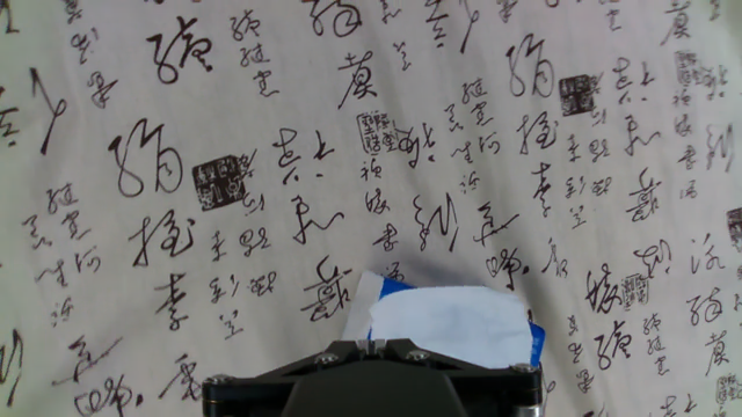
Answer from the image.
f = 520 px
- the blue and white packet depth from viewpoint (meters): 0.363
